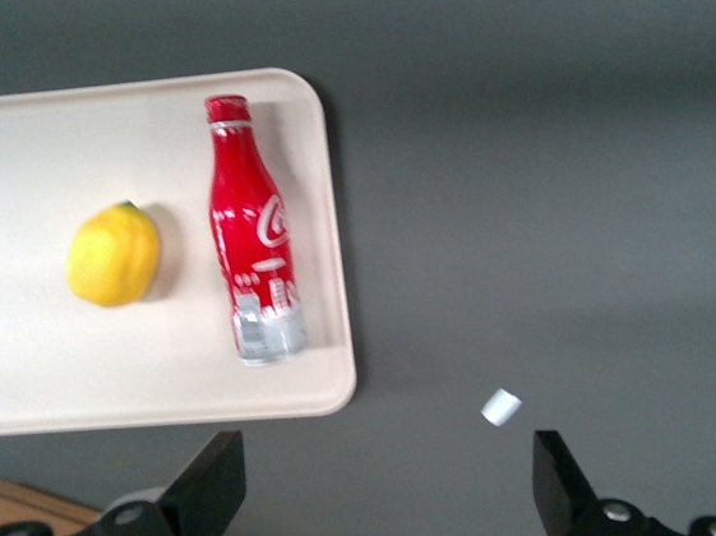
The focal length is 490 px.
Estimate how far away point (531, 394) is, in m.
0.401
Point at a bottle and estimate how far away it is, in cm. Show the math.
Location: (248, 220)
Opposite edges: (225, 96), (273, 361)
Span in pixels = √((273 - 225)² + (361 - 96)²) = 269 px
Physical span ≈ 18.4 cm
Distance = focal length · physical span / span in pixels = 490 · 18.4 / 269 = 33.5 cm
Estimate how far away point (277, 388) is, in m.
0.405
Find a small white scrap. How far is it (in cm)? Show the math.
Location: (500, 407)
Opposite edges: (487, 420), (512, 395)
Span in pixels = √((512 - 487)² + (420 - 395)²) = 35 px
Physical span ≈ 2.9 cm
Distance = focal length · physical span / span in pixels = 490 · 2.9 / 35 = 40.6 cm
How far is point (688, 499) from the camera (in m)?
0.417
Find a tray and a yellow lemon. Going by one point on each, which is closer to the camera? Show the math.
Tray: at (151, 360), depth ≈ 40.3 cm
Yellow lemon: at (118, 245), depth ≈ 34.0 cm
Compare the depths: 34.0 < 40.3
Answer: yellow lemon
